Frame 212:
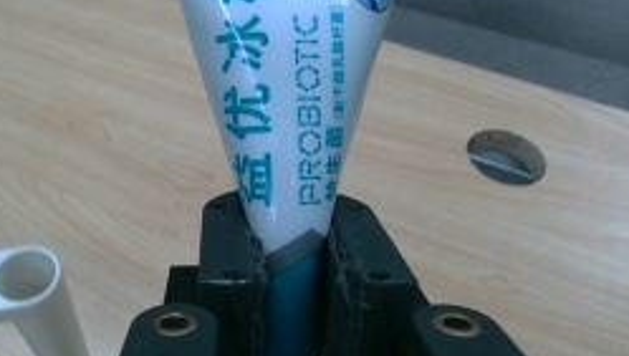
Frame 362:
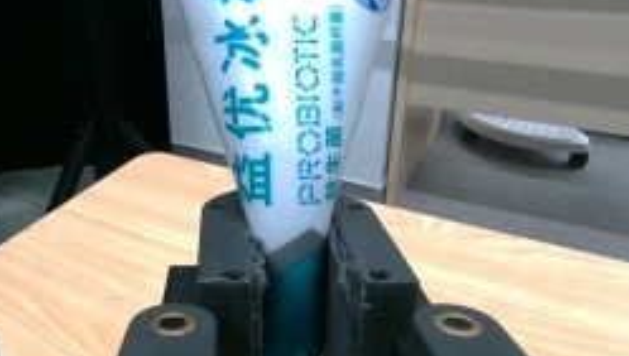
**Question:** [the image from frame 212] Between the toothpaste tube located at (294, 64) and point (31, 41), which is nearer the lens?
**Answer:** the toothpaste tube located at (294, 64)

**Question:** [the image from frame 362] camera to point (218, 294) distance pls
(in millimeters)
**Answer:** 75 mm

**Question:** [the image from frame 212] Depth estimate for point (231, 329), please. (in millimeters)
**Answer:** 76 mm

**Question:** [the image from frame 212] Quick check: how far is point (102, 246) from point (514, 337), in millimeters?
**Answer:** 220 mm

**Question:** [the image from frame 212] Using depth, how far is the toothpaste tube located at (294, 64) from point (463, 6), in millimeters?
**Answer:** 1669 mm

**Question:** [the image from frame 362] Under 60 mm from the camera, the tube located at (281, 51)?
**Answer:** no

